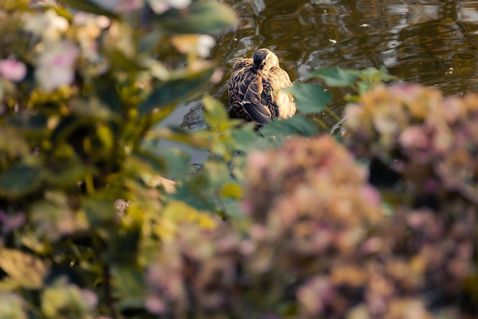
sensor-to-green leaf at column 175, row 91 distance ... 43.4 inches
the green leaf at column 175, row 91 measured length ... 3.7 inches
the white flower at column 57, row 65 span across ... 1.7 inches
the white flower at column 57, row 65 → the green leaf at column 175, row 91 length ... 5.3 inches
